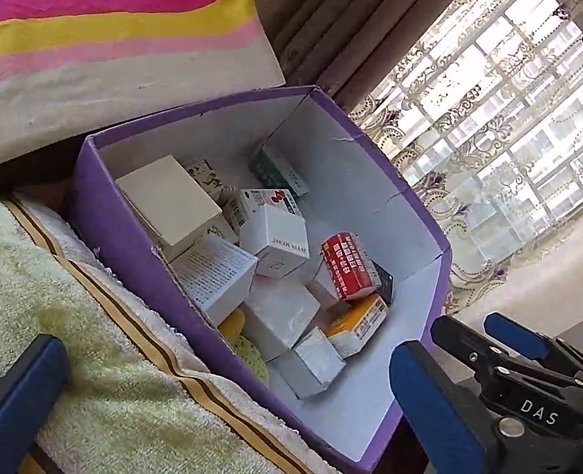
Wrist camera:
* **farther of the striped green towel cushion at (x=121, y=429) and the surface at (x=425, y=249):** the surface at (x=425, y=249)
* **distance between the striped green towel cushion at (x=121, y=429) and the surface at (x=66, y=69):** 222 millimeters
* **Euclidean distance the surface at (x=369, y=359) to the surface at (x=345, y=36):** 820 millimeters
* **the surface at (x=183, y=461) vs the surface at (x=143, y=186) closest:** the surface at (x=183, y=461)
